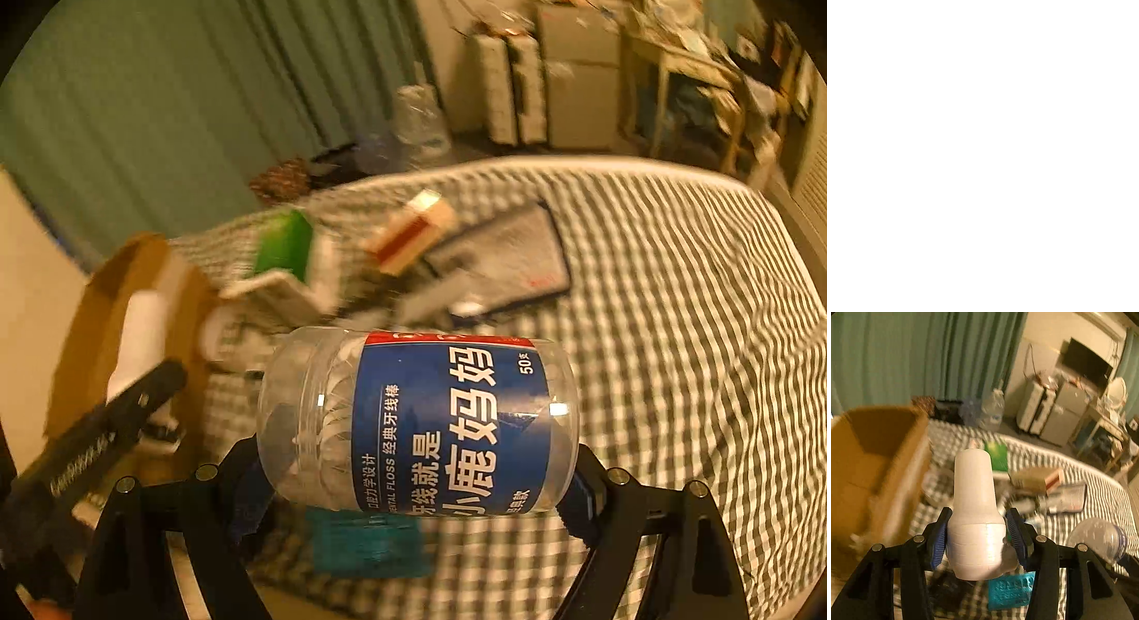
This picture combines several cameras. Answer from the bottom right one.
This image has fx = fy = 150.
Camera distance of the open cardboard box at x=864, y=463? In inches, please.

10.7

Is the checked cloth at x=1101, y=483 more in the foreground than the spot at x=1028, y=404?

Yes

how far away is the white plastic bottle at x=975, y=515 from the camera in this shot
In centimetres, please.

9.2

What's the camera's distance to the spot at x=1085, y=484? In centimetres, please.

28.4

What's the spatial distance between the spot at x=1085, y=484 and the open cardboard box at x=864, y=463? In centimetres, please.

54.2

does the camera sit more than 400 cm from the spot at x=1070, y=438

No

